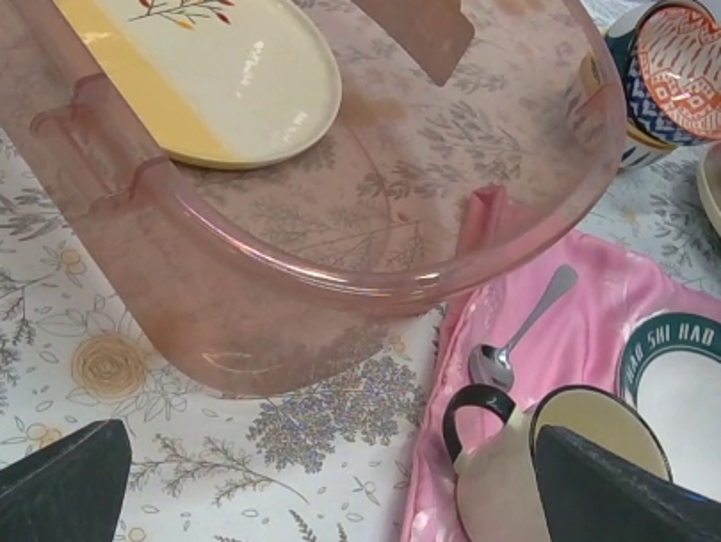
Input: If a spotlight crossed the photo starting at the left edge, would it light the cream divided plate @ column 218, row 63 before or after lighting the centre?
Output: before
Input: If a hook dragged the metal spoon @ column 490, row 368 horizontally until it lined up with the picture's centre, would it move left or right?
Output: left
